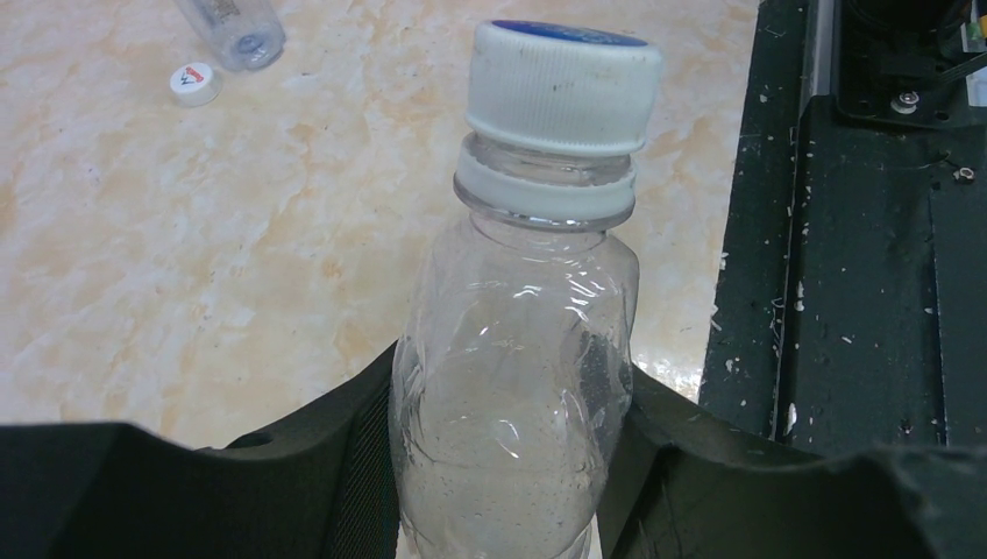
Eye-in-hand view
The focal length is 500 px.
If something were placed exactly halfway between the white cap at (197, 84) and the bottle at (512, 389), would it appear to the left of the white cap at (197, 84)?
No.
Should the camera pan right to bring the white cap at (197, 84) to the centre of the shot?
No.
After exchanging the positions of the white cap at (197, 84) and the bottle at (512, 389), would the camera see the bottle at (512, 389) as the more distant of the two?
Yes.
